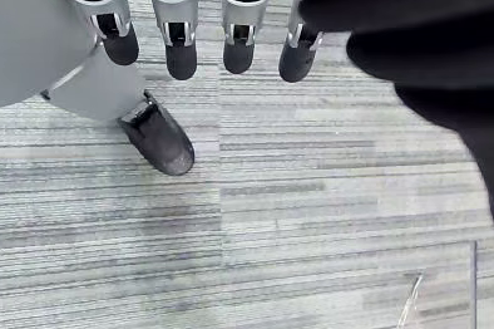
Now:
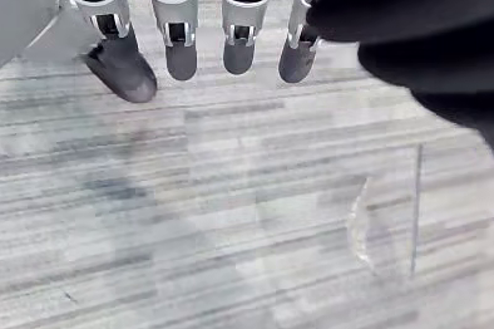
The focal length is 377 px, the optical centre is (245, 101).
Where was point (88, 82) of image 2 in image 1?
[126, 152]
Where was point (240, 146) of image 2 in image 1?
[277, 229]
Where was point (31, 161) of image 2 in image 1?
[60, 231]
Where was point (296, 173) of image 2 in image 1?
[338, 265]
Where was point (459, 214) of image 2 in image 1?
out of view
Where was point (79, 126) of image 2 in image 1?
[113, 196]
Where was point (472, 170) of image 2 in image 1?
out of view
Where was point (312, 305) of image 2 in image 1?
out of view
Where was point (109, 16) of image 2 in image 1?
on the gripper
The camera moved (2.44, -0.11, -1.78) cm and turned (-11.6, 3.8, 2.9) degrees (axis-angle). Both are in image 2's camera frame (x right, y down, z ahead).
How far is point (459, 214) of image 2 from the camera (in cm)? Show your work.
In image 1: out of view, so can't triangulate
Depth: about 81.1 cm
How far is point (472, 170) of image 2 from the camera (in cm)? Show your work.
In image 1: out of view, so can't triangulate
Depth: about 80.3 cm
